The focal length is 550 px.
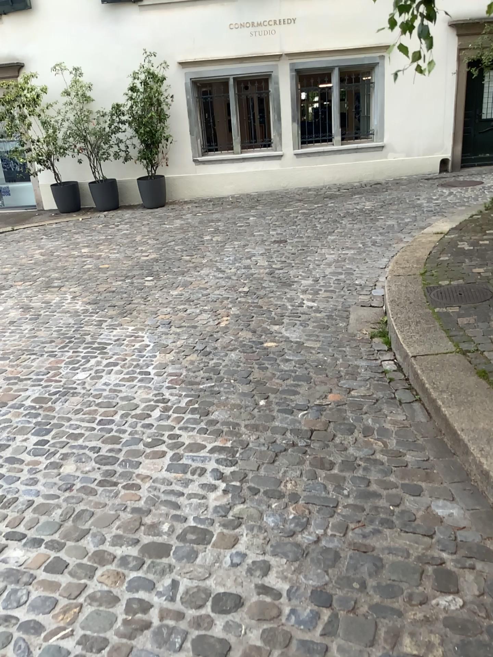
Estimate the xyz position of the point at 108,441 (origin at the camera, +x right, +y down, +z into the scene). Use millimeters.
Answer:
(-728, 636, 2891)

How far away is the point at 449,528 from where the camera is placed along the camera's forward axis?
2.06 m

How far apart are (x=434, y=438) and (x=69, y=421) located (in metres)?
2.00

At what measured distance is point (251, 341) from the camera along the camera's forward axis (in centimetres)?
402

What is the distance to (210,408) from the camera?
3.12 meters

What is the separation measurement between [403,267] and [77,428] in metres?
3.22

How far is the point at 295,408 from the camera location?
3.05m

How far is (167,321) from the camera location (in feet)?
15.0

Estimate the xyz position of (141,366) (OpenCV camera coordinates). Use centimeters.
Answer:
(-72, 31, 375)

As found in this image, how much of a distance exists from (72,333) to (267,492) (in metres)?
2.70

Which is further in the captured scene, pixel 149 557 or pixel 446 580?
pixel 149 557

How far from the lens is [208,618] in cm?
177

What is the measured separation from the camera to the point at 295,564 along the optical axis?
1.95 meters

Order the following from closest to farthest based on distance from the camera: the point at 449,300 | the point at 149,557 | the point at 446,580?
the point at 446,580 → the point at 149,557 → the point at 449,300

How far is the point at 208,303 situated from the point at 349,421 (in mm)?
2335

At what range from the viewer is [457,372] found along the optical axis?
301 cm

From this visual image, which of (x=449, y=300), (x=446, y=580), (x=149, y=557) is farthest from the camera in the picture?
(x=449, y=300)

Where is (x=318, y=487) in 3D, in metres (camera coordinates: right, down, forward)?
(0.31, 0.72, 2.36)

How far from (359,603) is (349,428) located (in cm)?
111

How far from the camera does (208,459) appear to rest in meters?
2.63

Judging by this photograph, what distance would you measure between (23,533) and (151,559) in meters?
0.60

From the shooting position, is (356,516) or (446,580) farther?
(356,516)
